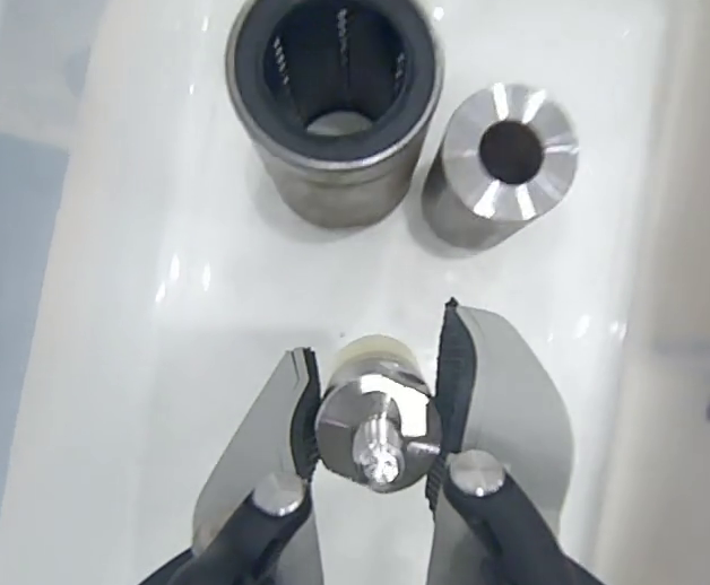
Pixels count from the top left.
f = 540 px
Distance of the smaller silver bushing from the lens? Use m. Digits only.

0.161

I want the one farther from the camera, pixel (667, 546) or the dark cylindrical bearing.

dark cylindrical bearing

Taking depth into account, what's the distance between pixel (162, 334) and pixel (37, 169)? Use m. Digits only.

0.078

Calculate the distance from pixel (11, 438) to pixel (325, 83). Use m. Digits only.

0.166

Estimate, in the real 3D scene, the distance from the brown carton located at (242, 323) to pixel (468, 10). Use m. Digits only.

not in the image

